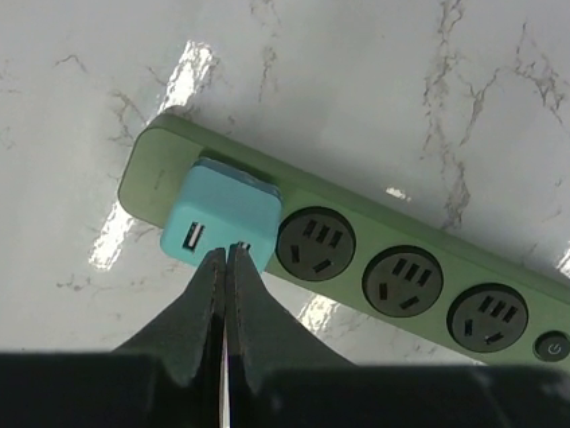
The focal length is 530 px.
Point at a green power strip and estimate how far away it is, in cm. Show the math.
Pixel: (473, 300)
Edges: (354, 307), (394, 211)
Size in pixels = √((394 − 354)² + (307 − 211)²) = 104 px
Real size ≈ 5.0 cm
Depth = focal length × real size ÷ size in pixels = 530 × 5.0 ÷ 104 = 25.5 cm
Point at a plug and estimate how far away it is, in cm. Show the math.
Pixel: (222, 207)
Edges: (176, 201), (274, 242)
Size in pixels = √((274 − 176)² + (242 − 201)²) = 106 px
Real size ≈ 3.8 cm
Depth = focal length × real size ÷ size in pixels = 530 × 3.8 ÷ 106 = 19.0 cm
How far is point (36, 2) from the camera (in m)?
0.24
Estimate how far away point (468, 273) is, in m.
0.24
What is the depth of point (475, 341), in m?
0.25
